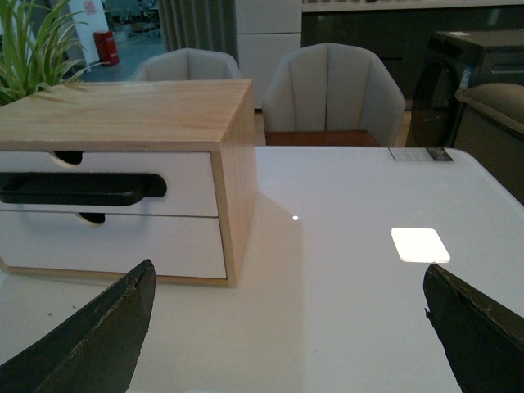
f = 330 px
what is distance of the drawer at (183,177) to the camera
Reply in plain English.
The drawer at (183,177) has a depth from the camera of 346 mm.
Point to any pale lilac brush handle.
I can't tell, because I don't see any pale lilac brush handle.
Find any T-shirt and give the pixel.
I don't see the T-shirt anywhere in the frame.
